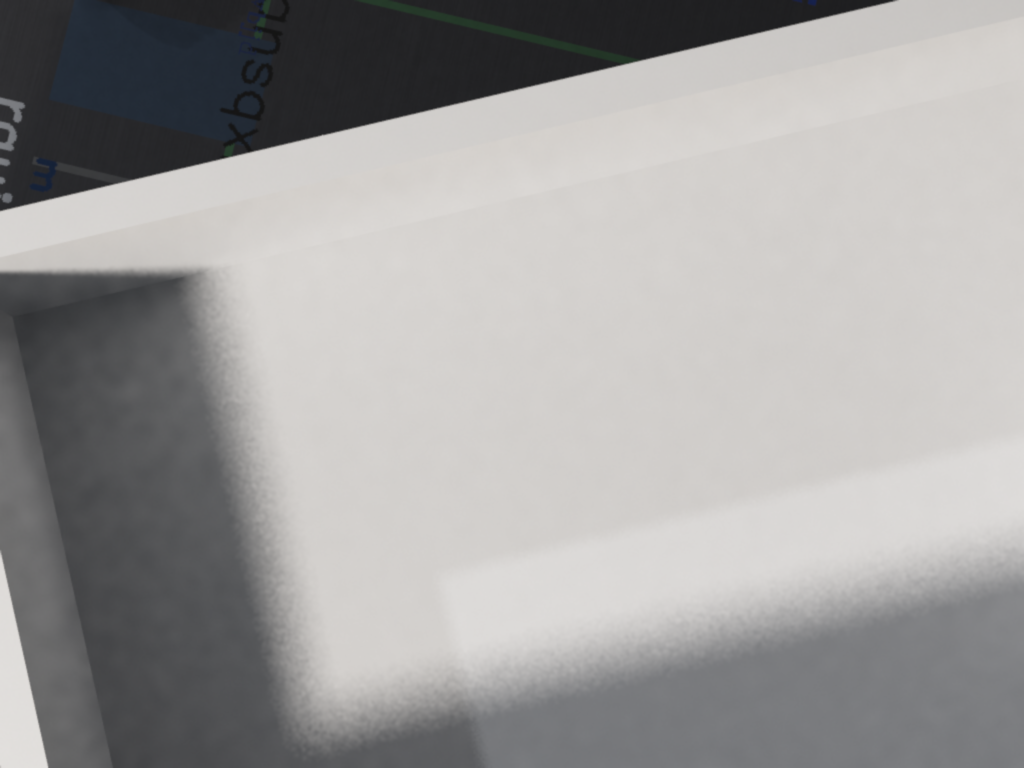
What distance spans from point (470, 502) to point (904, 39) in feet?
0.416

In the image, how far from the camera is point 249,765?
503mm

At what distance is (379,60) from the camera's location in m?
0.519

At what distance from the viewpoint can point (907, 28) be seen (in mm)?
449

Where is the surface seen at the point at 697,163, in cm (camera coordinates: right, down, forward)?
(3.7, -4.4, 51.4)

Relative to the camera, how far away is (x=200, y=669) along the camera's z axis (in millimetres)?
505

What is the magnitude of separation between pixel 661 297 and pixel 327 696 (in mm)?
102

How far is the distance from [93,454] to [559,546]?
0.093 metres

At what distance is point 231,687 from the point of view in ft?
1.655

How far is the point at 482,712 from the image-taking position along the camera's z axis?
504 mm

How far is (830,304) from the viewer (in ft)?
1.678

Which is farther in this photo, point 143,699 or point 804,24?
point 143,699

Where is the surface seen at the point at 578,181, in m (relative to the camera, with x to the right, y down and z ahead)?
(0.013, -0.040, 0.511)

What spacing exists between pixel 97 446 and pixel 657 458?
11.0 cm

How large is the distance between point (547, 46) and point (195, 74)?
0.070m

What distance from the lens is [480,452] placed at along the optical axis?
0.509m

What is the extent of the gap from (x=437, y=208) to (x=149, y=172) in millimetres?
60

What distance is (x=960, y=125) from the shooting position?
0.515 metres

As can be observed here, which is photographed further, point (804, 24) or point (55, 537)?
point (55, 537)

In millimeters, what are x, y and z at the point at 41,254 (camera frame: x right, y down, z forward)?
(-82, -22, 451)
